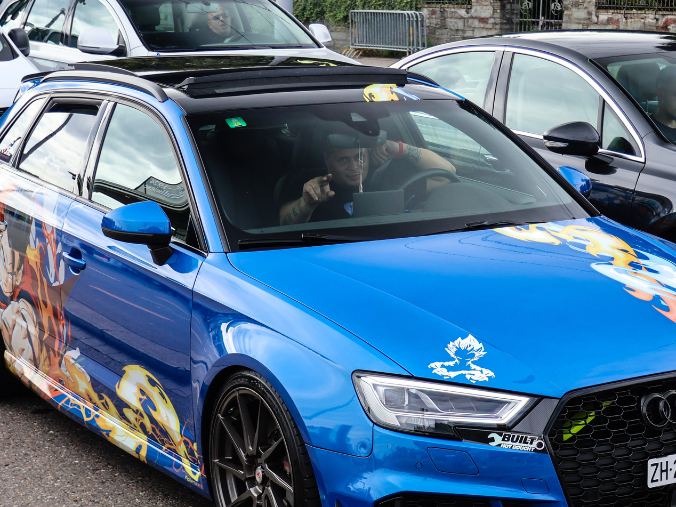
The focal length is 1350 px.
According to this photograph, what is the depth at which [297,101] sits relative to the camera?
539 cm

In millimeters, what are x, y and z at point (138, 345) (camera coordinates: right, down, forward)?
(-739, 341, 5046)

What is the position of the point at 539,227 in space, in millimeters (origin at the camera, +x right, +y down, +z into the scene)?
(757, -98, 5062)

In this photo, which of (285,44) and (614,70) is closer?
(614,70)

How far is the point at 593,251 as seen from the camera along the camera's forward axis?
4.76m

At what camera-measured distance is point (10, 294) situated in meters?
6.17

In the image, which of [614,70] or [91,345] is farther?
[614,70]

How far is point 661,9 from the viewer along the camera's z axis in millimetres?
29956

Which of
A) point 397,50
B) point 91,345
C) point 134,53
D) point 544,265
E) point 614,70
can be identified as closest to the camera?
point 544,265

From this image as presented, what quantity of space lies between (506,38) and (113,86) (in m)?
3.33

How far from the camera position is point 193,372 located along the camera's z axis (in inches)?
184

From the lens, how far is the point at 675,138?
7180 mm

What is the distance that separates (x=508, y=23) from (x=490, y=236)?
2974 centimetres

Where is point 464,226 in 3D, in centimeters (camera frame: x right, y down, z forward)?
(47, -10, 500)

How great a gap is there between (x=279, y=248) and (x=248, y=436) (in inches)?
27.9

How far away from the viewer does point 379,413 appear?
12.8 ft

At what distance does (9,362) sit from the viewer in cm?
629

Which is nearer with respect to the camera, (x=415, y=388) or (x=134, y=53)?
(x=415, y=388)

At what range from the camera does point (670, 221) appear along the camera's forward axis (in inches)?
269

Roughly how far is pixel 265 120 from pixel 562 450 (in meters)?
1.99

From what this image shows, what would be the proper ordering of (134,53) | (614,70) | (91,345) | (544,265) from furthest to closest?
(134,53), (614,70), (91,345), (544,265)

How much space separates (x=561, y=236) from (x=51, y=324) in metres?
2.22

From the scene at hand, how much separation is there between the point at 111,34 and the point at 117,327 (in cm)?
789
